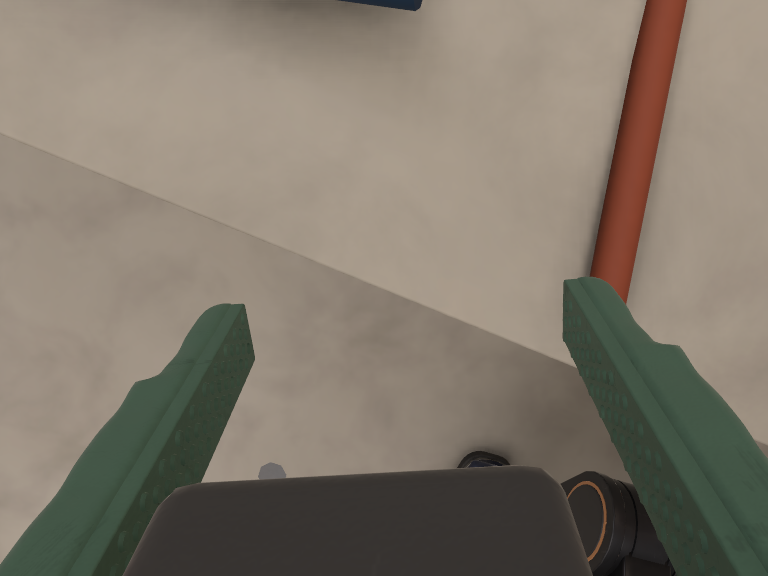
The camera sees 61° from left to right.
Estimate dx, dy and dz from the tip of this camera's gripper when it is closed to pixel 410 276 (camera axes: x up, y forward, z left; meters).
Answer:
(0.015, 0.216, -0.011)

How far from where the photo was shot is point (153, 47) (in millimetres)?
336

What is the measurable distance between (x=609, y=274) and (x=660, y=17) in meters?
0.144

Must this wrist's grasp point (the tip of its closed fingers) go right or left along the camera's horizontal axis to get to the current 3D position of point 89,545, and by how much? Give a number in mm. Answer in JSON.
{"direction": "left", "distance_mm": 47}

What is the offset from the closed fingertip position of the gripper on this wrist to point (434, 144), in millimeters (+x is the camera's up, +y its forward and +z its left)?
(90, 198, -23)

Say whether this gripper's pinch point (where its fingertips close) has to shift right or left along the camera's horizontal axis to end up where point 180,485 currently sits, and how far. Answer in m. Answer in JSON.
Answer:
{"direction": "left", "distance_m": 0.042}

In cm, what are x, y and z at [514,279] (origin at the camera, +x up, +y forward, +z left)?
(0.5, 39.3, -7.9)

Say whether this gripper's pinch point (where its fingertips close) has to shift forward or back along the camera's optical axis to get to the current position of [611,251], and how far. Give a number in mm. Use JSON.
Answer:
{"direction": "forward", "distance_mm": 210}

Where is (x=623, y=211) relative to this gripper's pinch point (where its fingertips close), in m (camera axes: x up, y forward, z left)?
(0.052, 0.204, -0.133)

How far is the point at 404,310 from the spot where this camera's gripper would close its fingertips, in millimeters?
857

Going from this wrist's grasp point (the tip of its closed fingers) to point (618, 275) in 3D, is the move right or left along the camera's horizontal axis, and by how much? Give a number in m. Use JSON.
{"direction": "right", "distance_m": 0.132}

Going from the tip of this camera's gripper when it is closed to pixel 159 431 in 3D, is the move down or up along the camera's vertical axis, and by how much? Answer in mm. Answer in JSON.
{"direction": "down", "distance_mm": 17}

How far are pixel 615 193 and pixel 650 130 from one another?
0.128 ft

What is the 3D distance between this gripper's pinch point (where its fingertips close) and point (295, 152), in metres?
0.214

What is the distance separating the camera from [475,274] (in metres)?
0.389

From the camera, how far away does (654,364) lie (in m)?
0.120

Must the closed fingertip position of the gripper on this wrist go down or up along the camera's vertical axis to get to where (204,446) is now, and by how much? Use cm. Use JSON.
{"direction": "down", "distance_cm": 2.3}

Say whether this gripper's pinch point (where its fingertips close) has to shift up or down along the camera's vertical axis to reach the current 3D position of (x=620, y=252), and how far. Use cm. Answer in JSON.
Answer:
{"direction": "up", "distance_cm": 2.9}

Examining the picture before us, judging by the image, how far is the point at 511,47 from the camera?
357 mm
